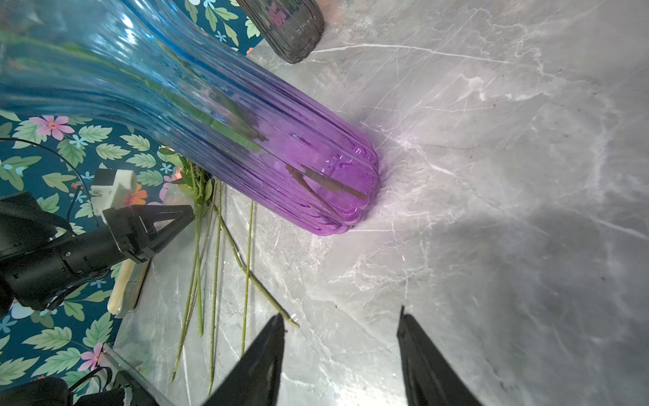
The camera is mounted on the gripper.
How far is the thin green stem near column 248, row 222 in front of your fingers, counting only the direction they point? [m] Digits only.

0.235

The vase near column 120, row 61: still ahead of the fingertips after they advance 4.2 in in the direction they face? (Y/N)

N

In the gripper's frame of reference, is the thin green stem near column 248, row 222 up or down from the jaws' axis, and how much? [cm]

down by 10.3

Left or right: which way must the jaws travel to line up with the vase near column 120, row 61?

left

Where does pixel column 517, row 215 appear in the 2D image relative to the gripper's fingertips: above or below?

above

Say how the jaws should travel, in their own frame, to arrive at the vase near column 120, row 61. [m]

left by 0.102, up by 0.092 and forward by 0.062

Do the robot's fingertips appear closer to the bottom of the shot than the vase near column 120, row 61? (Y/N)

Y

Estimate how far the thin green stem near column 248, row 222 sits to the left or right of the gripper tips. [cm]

left by 13.5

